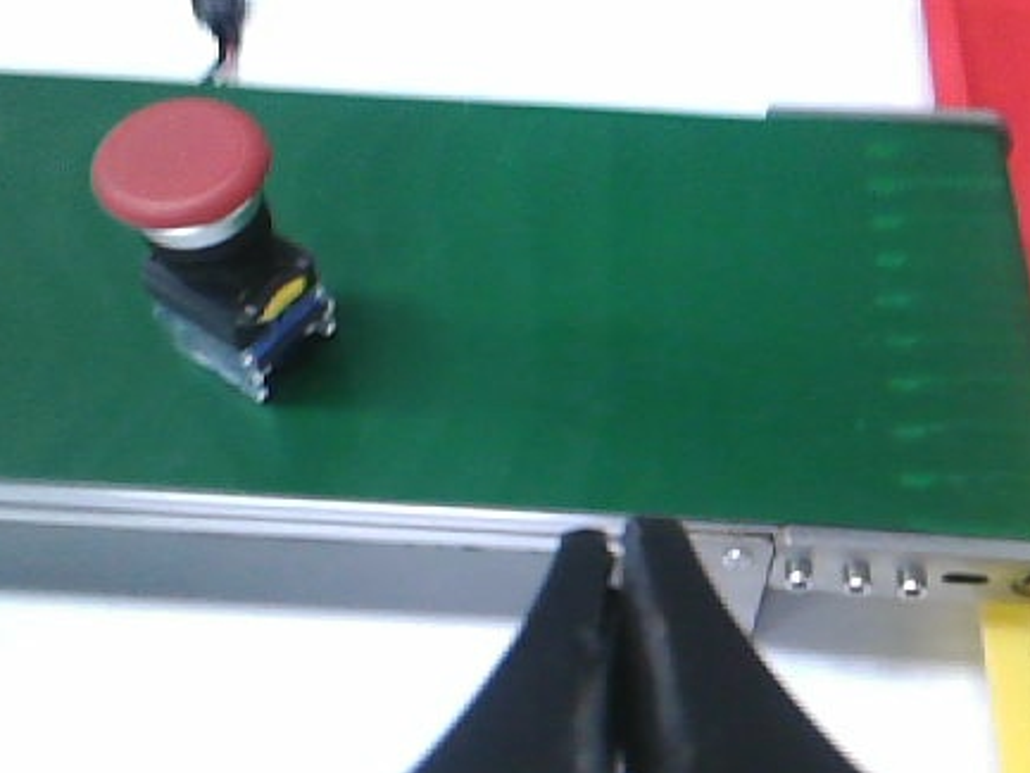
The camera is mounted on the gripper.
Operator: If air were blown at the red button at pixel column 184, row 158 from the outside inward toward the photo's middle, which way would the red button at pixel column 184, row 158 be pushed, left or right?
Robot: right
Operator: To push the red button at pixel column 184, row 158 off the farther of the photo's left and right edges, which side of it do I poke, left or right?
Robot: left
